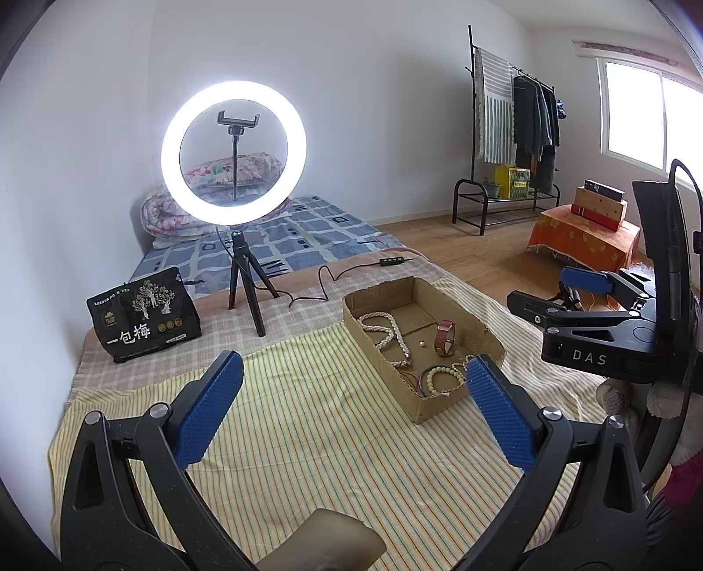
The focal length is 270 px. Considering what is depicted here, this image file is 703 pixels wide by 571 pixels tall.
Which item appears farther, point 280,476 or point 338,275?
point 338,275

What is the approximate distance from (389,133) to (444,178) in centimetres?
66.4

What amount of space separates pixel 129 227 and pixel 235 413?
3.338 ft

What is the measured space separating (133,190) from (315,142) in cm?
114.4

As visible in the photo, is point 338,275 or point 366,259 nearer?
point 338,275

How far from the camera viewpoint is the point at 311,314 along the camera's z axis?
1.806 ft

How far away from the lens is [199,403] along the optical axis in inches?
2.64

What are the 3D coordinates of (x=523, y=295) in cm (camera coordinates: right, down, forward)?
(12.2, 1.2, 16.7)

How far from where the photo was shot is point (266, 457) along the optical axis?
275mm

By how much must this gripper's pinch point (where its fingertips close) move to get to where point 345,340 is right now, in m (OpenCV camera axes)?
(-0.013, 0.075, 0.343)

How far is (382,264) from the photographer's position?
0.73 meters

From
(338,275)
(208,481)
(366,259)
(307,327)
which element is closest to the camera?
(208,481)

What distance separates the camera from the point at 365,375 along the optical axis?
398mm

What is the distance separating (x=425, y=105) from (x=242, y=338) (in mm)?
2091

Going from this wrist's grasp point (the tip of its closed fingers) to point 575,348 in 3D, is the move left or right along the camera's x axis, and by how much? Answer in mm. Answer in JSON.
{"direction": "right", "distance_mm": 120}

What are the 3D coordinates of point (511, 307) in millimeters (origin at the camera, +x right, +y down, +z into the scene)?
(118, 22, 177)

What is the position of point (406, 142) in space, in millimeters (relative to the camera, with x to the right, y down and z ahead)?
(403, -1023, 1848)

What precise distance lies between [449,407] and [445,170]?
217.8 centimetres

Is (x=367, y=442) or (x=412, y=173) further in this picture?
(x=412, y=173)

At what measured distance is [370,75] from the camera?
4.941 feet

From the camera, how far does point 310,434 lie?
0.31 m

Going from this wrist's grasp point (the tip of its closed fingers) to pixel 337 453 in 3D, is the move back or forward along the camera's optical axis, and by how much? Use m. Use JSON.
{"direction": "forward", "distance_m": 0.154}

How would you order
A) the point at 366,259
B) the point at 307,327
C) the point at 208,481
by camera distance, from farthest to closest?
the point at 366,259 > the point at 307,327 > the point at 208,481

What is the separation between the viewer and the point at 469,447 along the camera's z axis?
275 mm

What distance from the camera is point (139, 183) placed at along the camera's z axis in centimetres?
98.2

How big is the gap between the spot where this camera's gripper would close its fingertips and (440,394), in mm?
216

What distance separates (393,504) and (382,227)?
1914mm
